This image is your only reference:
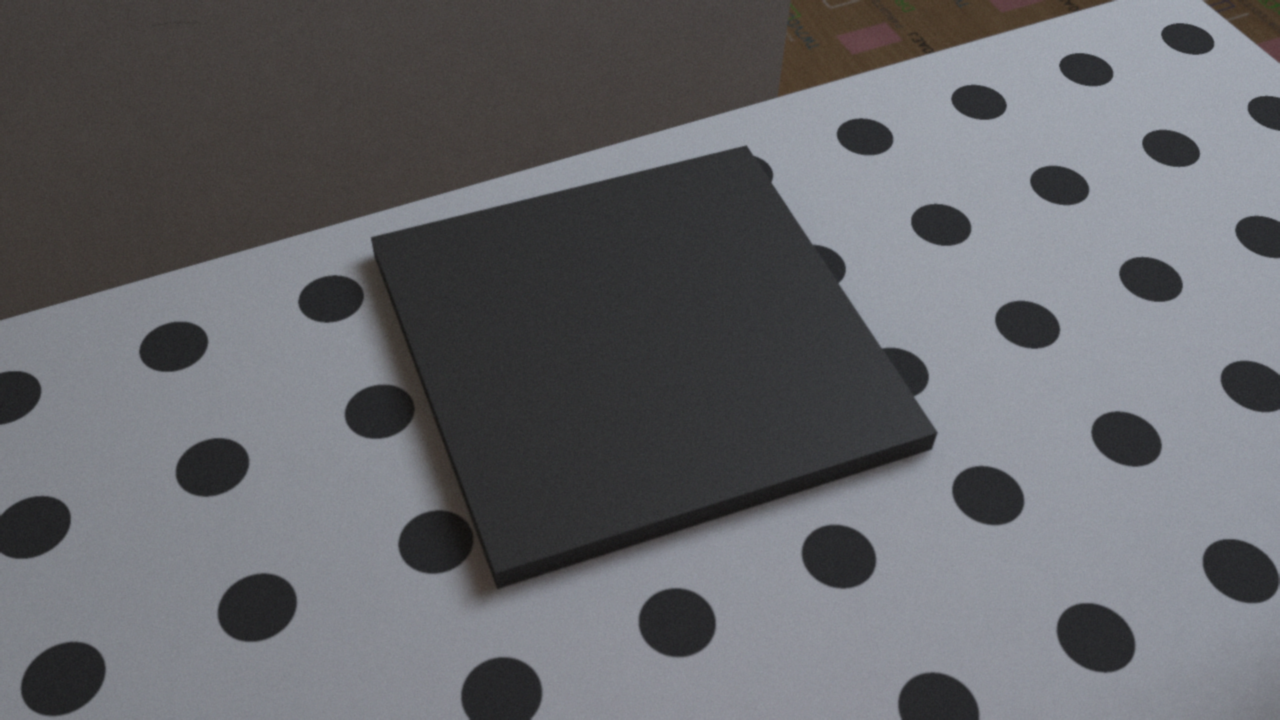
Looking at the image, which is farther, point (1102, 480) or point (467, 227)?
point (467, 227)

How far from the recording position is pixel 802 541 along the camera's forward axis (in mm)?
245

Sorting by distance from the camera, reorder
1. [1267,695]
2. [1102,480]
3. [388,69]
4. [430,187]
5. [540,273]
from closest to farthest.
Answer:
1. [1267,695]
2. [1102,480]
3. [540,273]
4. [388,69]
5. [430,187]

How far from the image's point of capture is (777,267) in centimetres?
28.3

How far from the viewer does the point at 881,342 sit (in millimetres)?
277

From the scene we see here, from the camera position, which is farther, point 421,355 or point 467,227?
point 467,227

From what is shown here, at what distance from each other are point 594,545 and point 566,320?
2.10 inches

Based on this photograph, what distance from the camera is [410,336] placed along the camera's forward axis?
0.27m

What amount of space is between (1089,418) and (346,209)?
38.2 cm

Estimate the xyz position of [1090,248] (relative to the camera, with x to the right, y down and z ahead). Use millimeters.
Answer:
(101, -25, 297)

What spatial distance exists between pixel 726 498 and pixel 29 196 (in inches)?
14.33

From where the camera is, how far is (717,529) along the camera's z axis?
246mm

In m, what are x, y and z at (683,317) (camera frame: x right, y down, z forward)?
(0.009, -0.009, 0.273)

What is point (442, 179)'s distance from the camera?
22.93 inches

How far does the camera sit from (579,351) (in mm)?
266

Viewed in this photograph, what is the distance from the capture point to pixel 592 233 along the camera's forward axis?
288mm

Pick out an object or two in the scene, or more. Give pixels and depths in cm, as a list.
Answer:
- tile (639, 360): 26.5 cm

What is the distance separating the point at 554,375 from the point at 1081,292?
0.384 ft
